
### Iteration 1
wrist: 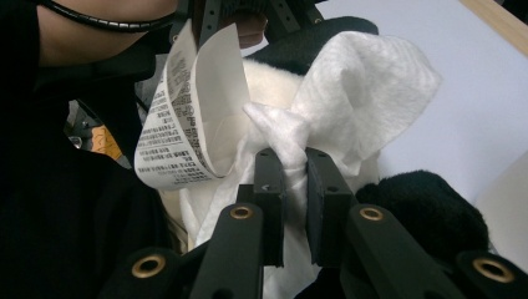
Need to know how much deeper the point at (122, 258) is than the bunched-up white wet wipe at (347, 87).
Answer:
About 0.249 m
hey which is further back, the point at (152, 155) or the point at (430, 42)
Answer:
The point at (430, 42)
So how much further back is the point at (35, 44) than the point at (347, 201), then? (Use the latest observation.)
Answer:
About 0.236 m
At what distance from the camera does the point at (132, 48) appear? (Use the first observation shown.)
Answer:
About 0.458 m

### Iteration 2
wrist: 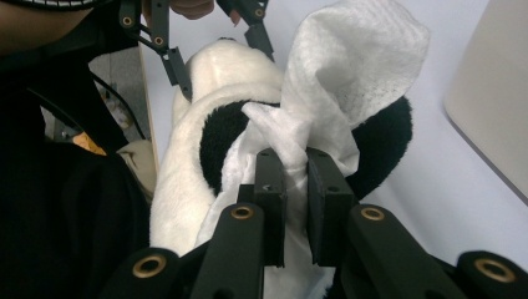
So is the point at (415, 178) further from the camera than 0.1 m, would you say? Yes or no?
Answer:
Yes
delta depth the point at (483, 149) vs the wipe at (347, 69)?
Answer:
About 0.133 m
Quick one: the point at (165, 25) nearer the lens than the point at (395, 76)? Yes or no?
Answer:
No

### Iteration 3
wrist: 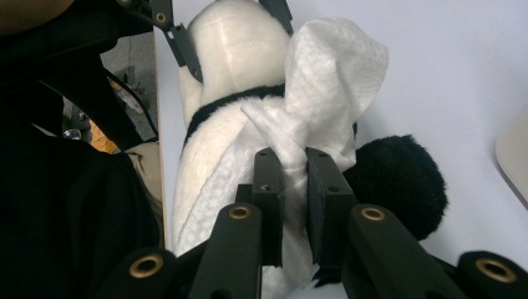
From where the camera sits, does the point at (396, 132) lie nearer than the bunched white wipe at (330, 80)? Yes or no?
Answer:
No
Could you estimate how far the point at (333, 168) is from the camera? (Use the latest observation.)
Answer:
About 0.086 m
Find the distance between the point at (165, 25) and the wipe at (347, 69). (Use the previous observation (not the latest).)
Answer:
About 0.144 m
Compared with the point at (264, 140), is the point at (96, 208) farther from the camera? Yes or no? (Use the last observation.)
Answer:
Yes
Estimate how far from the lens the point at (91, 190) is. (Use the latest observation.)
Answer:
About 0.346 m
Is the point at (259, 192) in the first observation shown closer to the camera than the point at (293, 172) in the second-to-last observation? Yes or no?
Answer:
Yes
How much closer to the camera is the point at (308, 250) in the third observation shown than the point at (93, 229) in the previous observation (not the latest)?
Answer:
0.241 m
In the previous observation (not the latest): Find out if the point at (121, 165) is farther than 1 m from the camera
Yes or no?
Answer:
No
